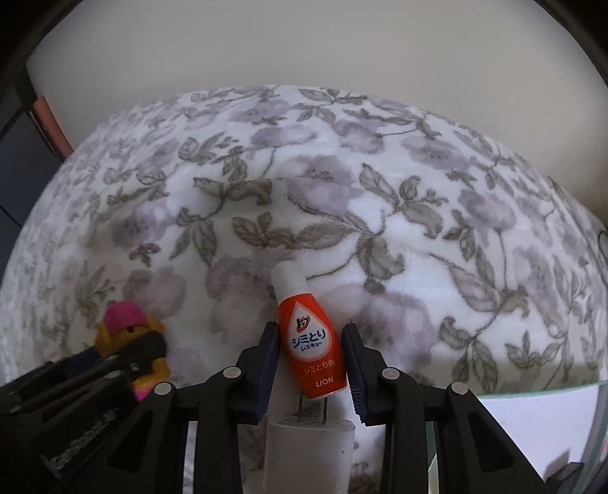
Is the separation between point x=303, y=399 and the camera under 0.06m?
(a) Yes
(b) No
b

Given point x=271, y=217 and point x=293, y=432, return the one closer to the camera.
(a) point x=293, y=432
(b) point x=271, y=217
a

How much distance separates the camera from point x=490, y=298?
(a) 0.205m
(b) 0.128m
b

What's the distance between point x=303, y=399 and point x=448, y=401?
(a) 0.079m
(b) 0.158m
(c) 0.319m
(d) 0.643m
a

Can you tell how far point x=286, y=463 is from the camera?
(a) 0.079m
(b) 0.137m
a

